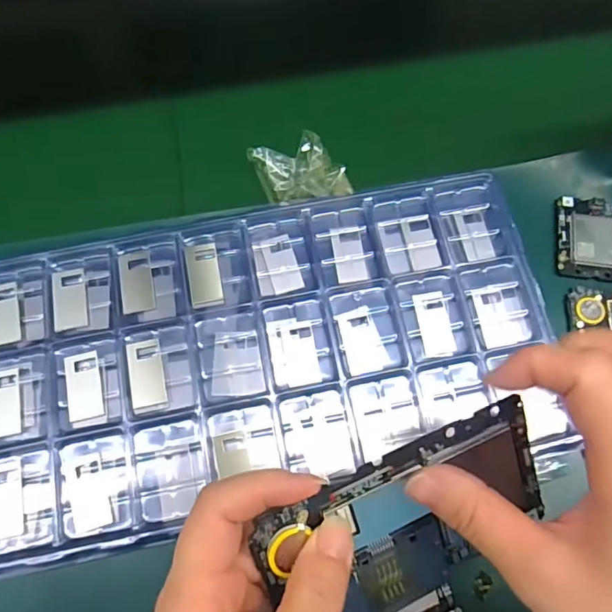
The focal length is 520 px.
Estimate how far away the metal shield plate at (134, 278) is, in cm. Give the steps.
Edge pixels: (134, 251), (140, 313)
Physical span ≈ 4.3 cm
Span in pixels = sqrt((140 - 134)^2 + (313 - 251)^2) = 62 px
Depth = focal length * physical span / span in pixels = 520 * 4.3 / 62 = 36.1 cm
